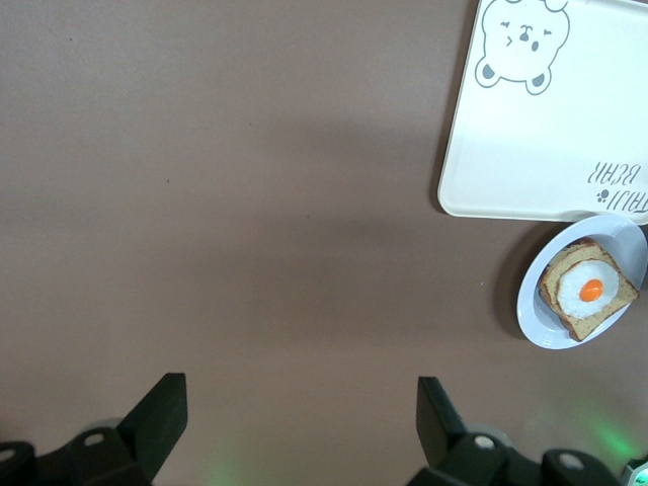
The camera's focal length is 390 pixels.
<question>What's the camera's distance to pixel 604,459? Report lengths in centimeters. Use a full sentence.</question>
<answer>The distance between the lens and pixel 604,459 is 81.5 centimeters.</answer>
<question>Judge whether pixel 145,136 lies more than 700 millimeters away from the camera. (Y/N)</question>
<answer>N</answer>
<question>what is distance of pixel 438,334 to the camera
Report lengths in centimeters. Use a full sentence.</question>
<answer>The range from the camera to pixel 438,334 is 57.9 centimeters.</answer>
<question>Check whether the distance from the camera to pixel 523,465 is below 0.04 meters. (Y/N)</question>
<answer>N</answer>
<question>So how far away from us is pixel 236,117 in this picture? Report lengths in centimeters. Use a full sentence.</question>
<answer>From the viewpoint of this photo, pixel 236,117 is 40.4 centimeters away.</answer>
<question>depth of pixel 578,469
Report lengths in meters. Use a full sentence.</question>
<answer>The distance between the lens and pixel 578,469 is 0.092 meters.</answer>
